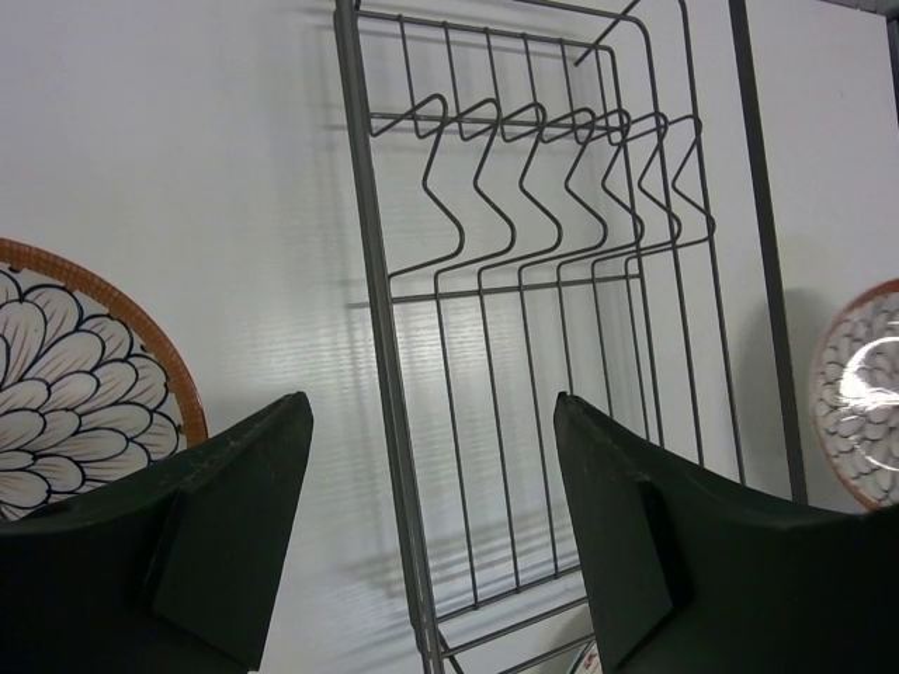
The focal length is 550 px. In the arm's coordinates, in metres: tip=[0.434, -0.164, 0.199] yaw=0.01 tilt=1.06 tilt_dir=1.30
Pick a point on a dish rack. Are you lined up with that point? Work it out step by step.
Dish rack: at (535, 211)
Going straight down, the gripper lands at: (301, 406)
Gap right in the picture ≈ 0.158 m
Gap up in the picture ≈ 0.136 m
Picture right, in the arm's axes = (cos(yaw), sin(yaw)) = (cos(0.01), sin(0.01)) = (1.000, 0.010)
Picture up, in the arm's axes = (-sin(yaw), cos(yaw)) = (-0.010, 1.000)
Move = gap right × picture right + gap up × picture up = 0.158 × (1.000, 0.010) + 0.136 × (-0.010, 1.000) = (0.157, 0.138) m
New position = tip + move = (0.434, -0.164) + (0.157, 0.138) = (0.591, -0.026) m
Length of the move = √(0.157² + 0.138²) = 0.209 m
Lined up (within 0.02 m)? 0.209 ≥ 0.02, so no
